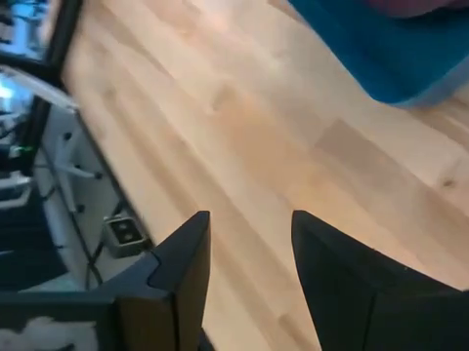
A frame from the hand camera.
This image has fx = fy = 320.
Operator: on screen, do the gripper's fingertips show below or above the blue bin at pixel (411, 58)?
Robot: below
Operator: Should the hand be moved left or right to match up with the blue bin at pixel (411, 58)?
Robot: right
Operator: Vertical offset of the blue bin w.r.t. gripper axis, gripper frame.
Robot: up: 0.055m
